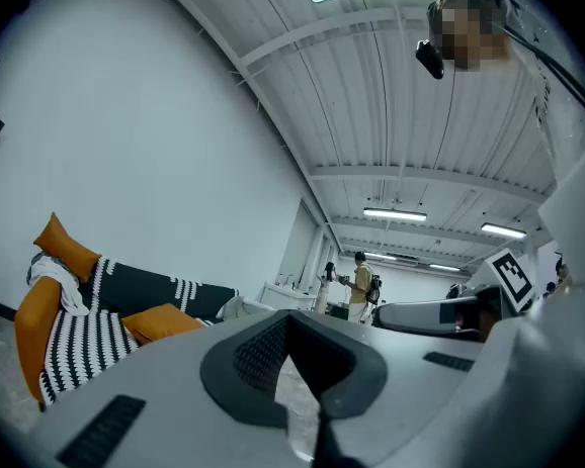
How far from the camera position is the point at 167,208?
3.118ft

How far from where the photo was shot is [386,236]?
4226 mm

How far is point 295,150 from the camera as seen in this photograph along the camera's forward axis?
6.888 feet

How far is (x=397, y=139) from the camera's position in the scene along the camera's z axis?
1.600 metres

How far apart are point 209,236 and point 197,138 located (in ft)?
2.892

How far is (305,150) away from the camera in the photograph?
90.83 inches

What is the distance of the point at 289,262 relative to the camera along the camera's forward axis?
10.490ft

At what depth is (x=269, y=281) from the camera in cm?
222.9

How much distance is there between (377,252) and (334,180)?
3.407 metres

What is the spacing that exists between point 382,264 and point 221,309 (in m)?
5.686

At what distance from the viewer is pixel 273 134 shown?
1.945 meters

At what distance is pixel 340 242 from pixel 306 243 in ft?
6.573

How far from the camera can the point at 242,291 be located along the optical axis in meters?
1.740

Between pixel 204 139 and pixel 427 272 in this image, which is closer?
pixel 204 139

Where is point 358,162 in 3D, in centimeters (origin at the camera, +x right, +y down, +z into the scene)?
(105.9, -114.6, 221.1)

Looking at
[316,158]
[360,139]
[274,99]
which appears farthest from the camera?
[316,158]

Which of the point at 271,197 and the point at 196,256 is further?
the point at 271,197

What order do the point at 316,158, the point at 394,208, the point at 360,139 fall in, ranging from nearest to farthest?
the point at 360,139, the point at 316,158, the point at 394,208

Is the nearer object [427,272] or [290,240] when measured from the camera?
[290,240]

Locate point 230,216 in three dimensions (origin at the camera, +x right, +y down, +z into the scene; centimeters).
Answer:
(-64.4, -18.1, 150.5)

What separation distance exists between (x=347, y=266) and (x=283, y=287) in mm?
4030

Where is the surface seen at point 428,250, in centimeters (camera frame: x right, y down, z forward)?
(450.4, 51.5, 410.2)

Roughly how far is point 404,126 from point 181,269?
280.3 cm
